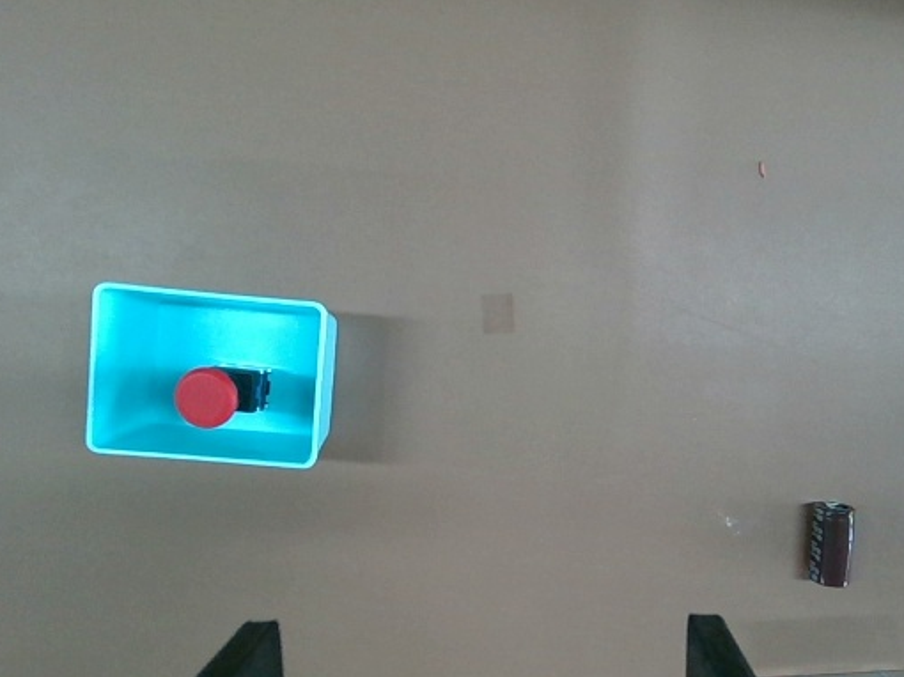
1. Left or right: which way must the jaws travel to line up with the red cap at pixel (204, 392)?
left
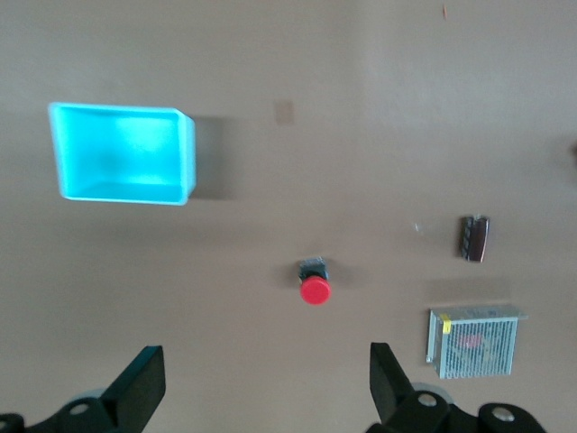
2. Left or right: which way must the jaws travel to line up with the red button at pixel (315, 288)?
right
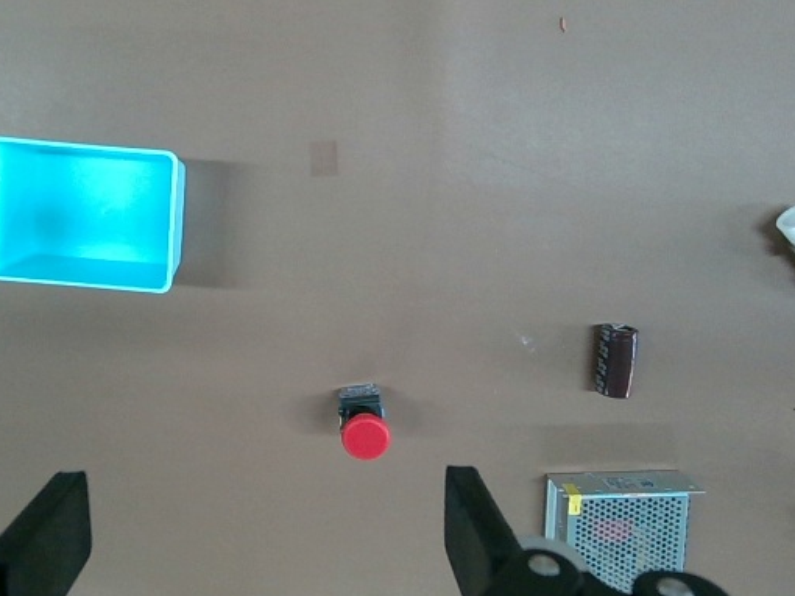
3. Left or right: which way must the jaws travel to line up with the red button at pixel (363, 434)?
right
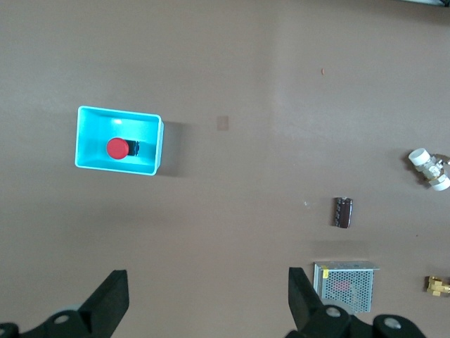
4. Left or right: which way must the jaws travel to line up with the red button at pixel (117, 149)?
left
